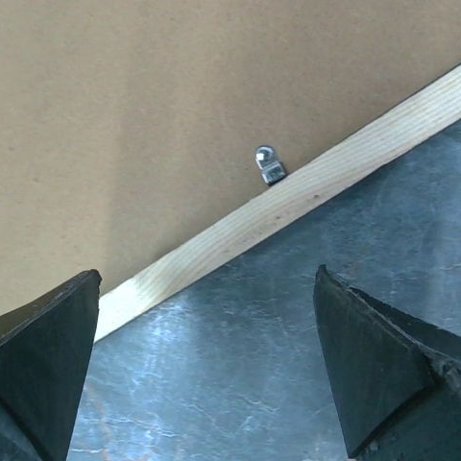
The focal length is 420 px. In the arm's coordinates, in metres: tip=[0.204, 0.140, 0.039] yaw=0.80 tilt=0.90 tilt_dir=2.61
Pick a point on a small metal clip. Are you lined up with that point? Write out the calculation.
Small metal clip: pixel (273, 172)
Going straight down, the gripper lands at: (217, 273)
Offset right in the image ~ 0.021 m
Offset up in the image ~ 0.040 m
Image right, in the arm's axes = (cos(yaw), sin(yaw)) = (cos(0.80), sin(0.80)) = (0.697, 0.717)
Image up, in the arm's axes = (-sin(yaw), cos(yaw)) = (-0.717, 0.697)
Move = offset right * image right + offset up * image up = 0.021 * (0.697, 0.717) + 0.040 * (-0.717, 0.697) = (-0.014, 0.043) m
Target = tip + move = (0.204, 0.140) + (-0.014, 0.043) = (0.190, 0.183) m
Distance to move = sqrt((-0.014)**2 + 0.043**2) = 0.045 m
Lined up (within 0.02 m)? 0.045 >= 0.02, so no
